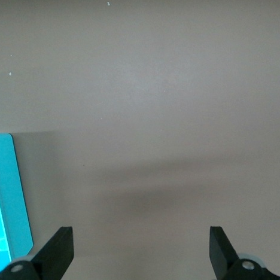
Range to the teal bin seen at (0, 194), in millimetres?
Roughly 510mm from the viewpoint.
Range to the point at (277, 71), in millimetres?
Roughly 534mm from the viewpoint.
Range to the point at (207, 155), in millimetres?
Roughly 567mm from the viewpoint.
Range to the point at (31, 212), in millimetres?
Roughly 610mm from the viewpoint.
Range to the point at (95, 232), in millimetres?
Roughly 607mm from the viewpoint.
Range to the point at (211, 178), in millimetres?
Roughly 573mm from the viewpoint.
